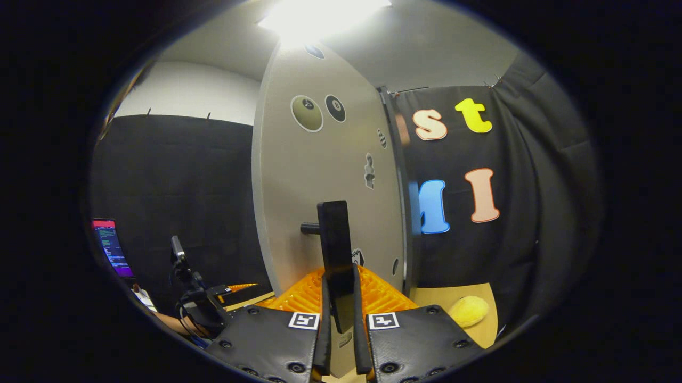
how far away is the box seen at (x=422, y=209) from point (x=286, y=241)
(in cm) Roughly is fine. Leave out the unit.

not visible

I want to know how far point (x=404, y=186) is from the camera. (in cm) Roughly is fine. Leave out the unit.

35

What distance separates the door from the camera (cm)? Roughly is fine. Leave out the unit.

16

